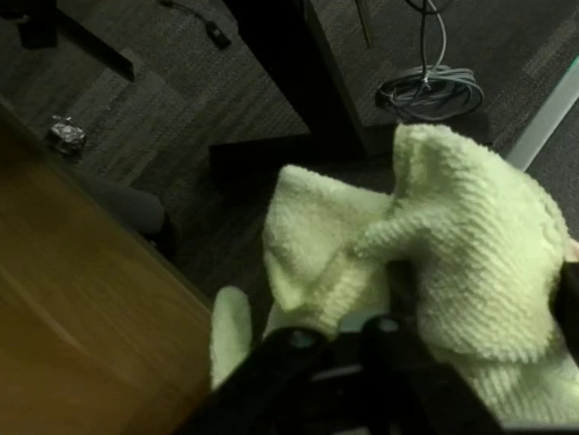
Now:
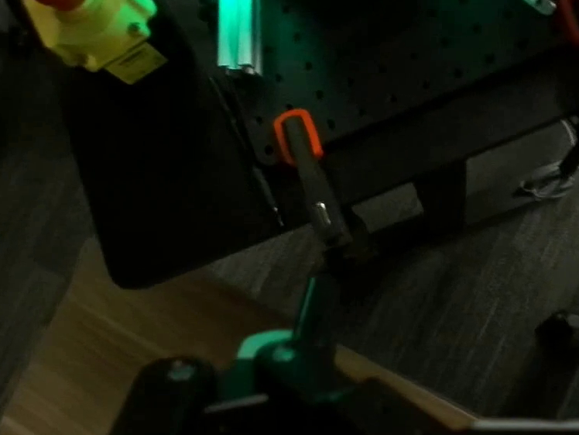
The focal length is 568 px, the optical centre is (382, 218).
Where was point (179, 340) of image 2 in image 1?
out of view
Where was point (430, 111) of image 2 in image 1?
out of view
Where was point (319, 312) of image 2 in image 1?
on the gripper
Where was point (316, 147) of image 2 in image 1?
out of view
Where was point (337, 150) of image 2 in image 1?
out of view
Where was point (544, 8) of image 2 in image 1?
out of view
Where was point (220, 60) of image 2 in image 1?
out of view
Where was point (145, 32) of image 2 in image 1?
out of view
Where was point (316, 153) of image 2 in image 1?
out of view
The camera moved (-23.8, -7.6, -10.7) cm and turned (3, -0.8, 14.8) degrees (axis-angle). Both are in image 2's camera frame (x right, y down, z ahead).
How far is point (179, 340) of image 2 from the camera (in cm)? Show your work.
Same point in image 1: out of view, so can't triangulate
Depth by eye ≈ 70.1 cm
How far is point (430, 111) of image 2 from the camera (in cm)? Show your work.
Same point in image 1: out of view, so can't triangulate
Depth by eye ≈ 42.8 cm
